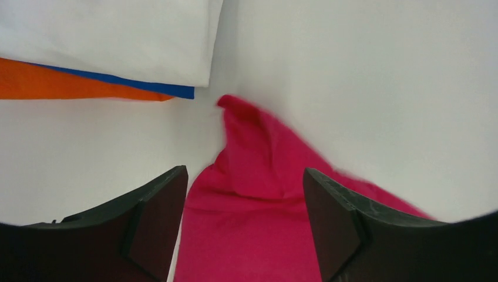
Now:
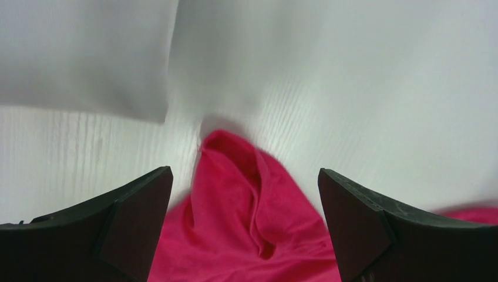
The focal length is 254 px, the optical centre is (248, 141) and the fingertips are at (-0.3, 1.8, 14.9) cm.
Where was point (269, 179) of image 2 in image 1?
[278, 140]
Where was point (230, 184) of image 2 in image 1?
[248, 145]
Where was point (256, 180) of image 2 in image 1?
[269, 141]
